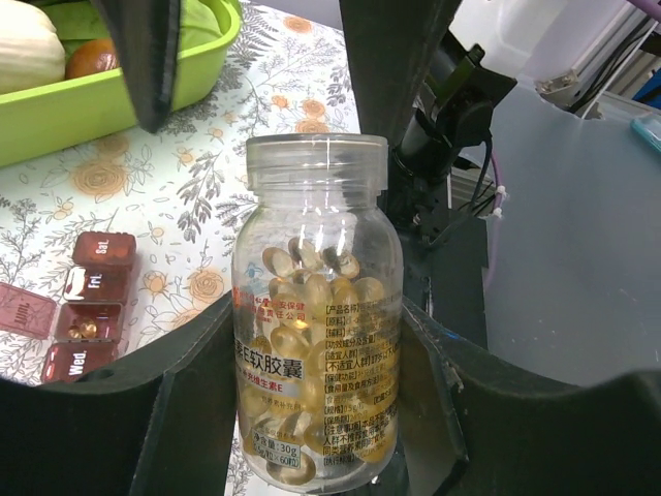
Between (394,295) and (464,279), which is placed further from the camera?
(464,279)

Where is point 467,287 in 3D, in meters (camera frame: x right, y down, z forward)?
(0.138, 0.034, 0.384)

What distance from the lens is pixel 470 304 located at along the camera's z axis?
37.4 cm

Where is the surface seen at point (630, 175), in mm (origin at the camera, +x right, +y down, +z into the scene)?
(431, -107, 559)

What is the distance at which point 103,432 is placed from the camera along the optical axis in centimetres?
5.3

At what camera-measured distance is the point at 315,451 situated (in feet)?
0.35

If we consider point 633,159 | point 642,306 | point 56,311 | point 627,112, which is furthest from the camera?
point 627,112

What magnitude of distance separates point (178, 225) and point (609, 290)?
444 mm

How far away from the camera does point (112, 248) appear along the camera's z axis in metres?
0.30

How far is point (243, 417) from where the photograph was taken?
115 mm

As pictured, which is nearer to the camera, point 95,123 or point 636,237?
point 95,123

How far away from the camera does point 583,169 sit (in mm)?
539

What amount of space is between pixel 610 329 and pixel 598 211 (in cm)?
17.0

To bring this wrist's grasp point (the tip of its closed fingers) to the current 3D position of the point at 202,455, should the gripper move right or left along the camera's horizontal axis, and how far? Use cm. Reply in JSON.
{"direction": "left", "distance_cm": 2.6}

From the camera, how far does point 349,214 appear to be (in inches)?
3.97

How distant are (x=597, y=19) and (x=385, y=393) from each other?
0.68 m

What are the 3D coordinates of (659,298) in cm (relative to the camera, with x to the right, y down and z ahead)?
(37.2, 5.1, 44.1)

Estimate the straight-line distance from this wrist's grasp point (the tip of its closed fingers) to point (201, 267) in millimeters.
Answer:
205

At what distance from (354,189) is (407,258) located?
29.8 cm

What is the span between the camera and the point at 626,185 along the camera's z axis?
54.2cm

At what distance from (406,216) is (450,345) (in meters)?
0.32

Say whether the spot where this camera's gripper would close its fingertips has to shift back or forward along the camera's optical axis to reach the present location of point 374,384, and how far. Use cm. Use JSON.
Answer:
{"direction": "back", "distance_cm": 4.3}

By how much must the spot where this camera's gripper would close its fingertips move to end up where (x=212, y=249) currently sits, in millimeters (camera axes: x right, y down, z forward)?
(-91, -20, 192)

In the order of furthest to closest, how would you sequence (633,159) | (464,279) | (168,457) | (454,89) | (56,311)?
(633,159) > (464,279) > (454,89) > (56,311) > (168,457)

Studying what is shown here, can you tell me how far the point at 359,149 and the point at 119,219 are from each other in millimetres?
298

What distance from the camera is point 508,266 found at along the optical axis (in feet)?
1.36

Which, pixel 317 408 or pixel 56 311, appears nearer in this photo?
pixel 317 408
